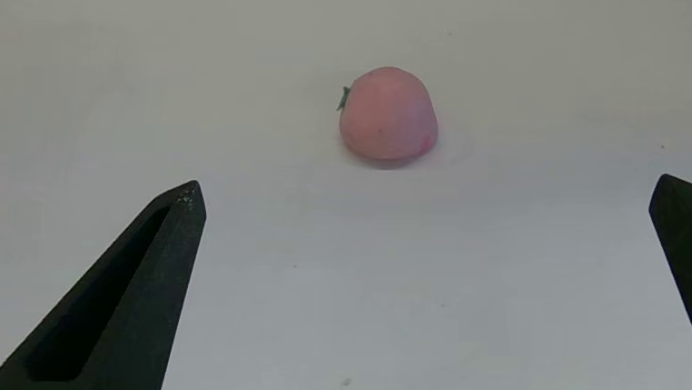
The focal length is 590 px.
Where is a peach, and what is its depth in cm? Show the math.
Position in the image: (389, 114)
Opposite edges: (368, 72), (403, 165)
Apparent size = √((403 - 368)² + (165 - 72)²) = 99 px
Actual size ≈ 6.8 cm
Distance from the camera = focal length × actual size / apparent size = 590 × 6.8 / 99 = 40.5 cm
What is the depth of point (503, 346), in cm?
32.2
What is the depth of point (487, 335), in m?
0.326
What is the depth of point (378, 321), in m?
0.333
